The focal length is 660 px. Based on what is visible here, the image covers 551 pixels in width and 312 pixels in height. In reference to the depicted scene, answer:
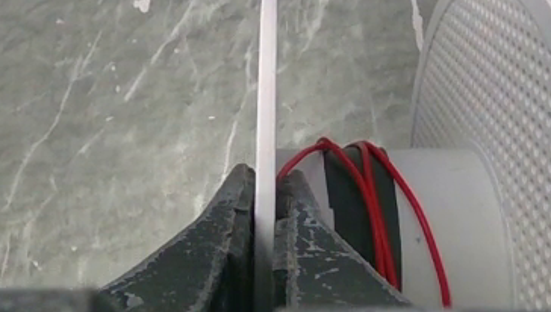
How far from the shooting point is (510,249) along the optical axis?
166 millimetres

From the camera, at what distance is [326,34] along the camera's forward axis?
406mm

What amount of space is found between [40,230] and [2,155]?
0.062 m

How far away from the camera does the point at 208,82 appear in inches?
16.47

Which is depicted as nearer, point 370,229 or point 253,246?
point 253,246

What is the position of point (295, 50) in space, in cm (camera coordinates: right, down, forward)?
(1.3, -6.7, 40.8)

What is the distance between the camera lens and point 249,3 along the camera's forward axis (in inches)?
16.76

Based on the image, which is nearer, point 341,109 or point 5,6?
point 341,109

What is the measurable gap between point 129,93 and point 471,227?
0.303 m

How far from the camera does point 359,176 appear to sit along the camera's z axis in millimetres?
179

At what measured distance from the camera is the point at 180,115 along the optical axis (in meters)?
0.417

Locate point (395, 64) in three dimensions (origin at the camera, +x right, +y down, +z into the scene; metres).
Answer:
(0.073, -0.055, 0.389)

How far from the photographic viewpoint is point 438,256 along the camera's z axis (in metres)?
0.169

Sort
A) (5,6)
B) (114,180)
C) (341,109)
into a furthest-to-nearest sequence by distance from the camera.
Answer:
(5,6) → (114,180) → (341,109)

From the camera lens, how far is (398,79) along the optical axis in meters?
0.386

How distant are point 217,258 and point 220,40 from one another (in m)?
0.344

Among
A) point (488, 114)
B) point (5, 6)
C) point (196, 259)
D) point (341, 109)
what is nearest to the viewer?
point (196, 259)

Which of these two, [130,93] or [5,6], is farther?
[5,6]

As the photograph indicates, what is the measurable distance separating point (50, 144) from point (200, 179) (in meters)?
0.109

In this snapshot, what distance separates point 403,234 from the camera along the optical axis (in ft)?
0.567

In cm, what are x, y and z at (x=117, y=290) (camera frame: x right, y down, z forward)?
(-1.9, 1.6, 8.3)

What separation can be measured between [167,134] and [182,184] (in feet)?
0.115
